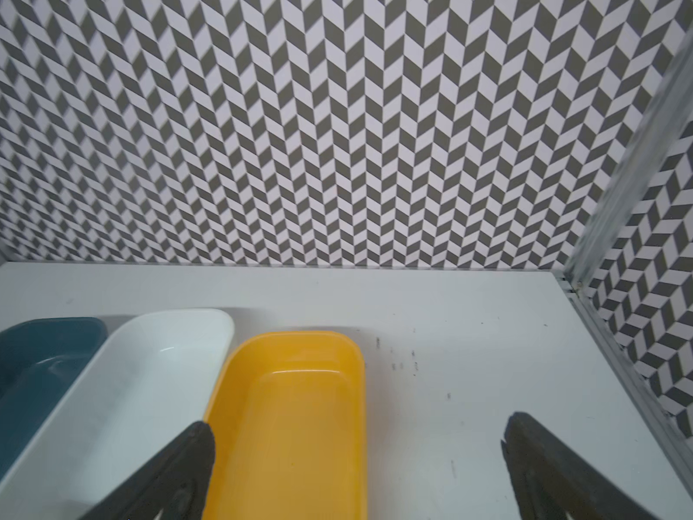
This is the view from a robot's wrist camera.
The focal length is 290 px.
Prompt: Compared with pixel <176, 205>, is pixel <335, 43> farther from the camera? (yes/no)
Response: No

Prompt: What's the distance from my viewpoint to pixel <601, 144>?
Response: 0.425 meters

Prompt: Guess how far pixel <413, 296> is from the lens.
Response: 0.513 meters

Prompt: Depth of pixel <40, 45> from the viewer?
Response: 0.411 meters

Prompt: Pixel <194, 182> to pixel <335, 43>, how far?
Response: 0.314 meters

